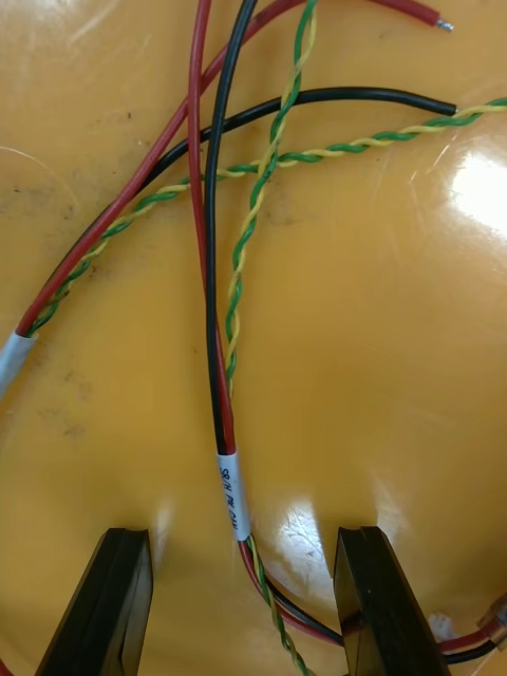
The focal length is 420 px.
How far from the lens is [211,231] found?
0.076m

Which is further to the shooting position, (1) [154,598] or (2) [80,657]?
(1) [154,598]

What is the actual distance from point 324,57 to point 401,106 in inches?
0.63

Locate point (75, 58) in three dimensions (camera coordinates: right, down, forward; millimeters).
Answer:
(-29, -48, 70)

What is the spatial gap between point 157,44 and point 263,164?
0.026 metres

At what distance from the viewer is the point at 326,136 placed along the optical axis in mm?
75

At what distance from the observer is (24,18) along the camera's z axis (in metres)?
0.069

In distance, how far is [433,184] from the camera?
3.06 inches

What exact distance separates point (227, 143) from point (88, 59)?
0.027 meters

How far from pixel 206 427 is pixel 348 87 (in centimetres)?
7.1

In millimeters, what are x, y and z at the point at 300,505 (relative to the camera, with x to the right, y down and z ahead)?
(13, 40, 98)

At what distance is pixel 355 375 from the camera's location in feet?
0.292

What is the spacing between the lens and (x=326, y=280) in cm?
8.3

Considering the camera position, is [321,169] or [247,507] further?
[247,507]

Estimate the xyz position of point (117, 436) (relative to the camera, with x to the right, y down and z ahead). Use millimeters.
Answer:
(-28, 22, 92)

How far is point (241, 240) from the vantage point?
7.9cm

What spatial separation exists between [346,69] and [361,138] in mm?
12

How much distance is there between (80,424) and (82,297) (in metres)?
0.028

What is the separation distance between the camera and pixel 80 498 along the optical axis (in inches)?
3.81

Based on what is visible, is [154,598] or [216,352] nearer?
[216,352]

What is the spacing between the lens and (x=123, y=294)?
83mm
